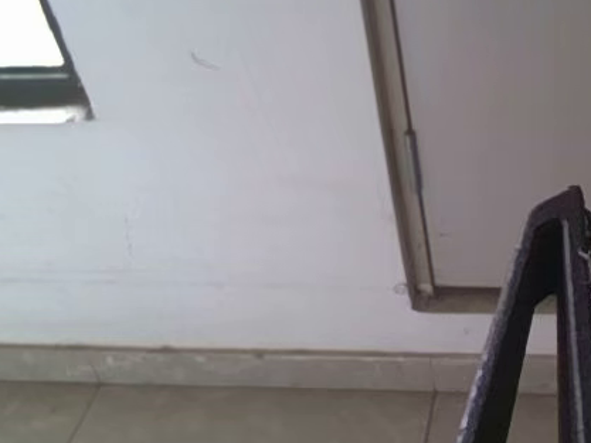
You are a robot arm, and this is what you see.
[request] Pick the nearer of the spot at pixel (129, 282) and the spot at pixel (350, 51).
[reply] the spot at pixel (350, 51)
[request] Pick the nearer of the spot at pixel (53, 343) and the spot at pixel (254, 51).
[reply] the spot at pixel (254, 51)
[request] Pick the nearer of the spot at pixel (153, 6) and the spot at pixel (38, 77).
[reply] the spot at pixel (153, 6)
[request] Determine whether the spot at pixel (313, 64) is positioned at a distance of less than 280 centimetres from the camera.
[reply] yes
